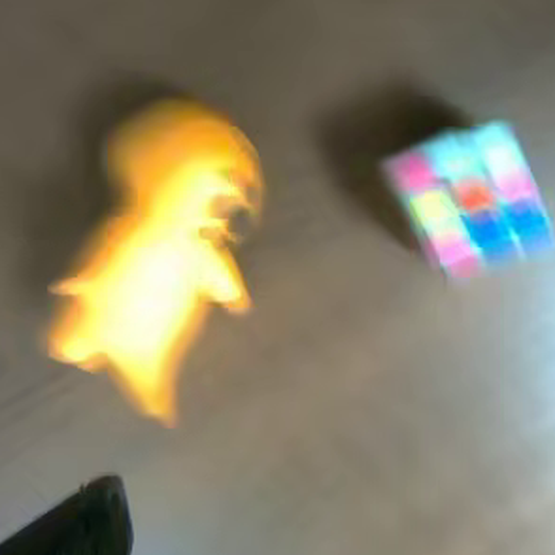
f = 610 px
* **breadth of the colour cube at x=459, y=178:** 5.8 centimetres
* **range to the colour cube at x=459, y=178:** 27.9 centimetres
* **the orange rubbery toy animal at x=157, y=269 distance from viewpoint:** 29.3 centimetres
